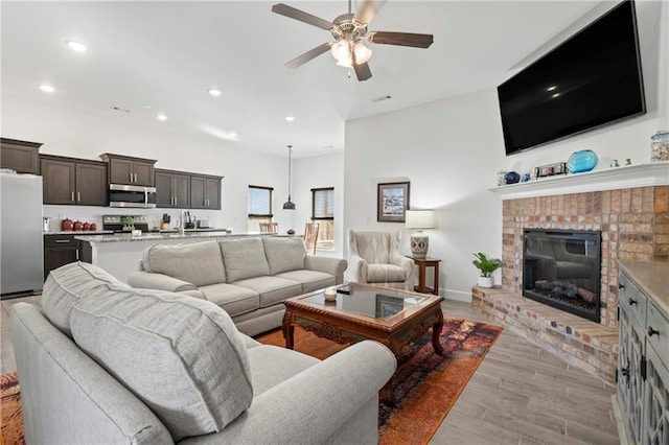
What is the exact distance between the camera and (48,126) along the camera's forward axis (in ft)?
16.9

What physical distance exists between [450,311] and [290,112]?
12.9 ft

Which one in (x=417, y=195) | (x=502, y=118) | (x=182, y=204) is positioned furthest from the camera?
(x=182, y=204)

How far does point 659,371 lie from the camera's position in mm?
1048

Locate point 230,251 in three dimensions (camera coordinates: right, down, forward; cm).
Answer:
(-113, 31, 341)

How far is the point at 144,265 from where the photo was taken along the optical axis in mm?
2934

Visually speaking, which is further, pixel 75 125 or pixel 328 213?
pixel 328 213

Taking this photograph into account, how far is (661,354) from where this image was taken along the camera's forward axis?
3.39 ft

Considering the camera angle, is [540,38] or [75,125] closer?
[540,38]

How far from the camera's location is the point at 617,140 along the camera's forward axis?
273 centimetres

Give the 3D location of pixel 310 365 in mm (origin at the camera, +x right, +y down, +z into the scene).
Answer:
(-110, 669, 1471)

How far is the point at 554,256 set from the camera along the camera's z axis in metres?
3.20

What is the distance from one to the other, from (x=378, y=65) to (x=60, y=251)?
5.41 meters

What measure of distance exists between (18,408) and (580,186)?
4459 millimetres

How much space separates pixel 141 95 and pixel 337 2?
351 centimetres

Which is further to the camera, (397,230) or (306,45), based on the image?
(397,230)

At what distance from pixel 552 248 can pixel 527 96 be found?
5.39 ft

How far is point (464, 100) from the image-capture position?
14.4 feet

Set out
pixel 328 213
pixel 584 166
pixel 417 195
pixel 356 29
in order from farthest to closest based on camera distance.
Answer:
pixel 328 213 → pixel 417 195 → pixel 584 166 → pixel 356 29

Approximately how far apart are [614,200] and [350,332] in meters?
2.38

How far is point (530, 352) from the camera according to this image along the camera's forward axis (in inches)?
107

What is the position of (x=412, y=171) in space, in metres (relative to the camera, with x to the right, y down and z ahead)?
(1.23, -0.80, 4.95)

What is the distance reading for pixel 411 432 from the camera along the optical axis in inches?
66.8
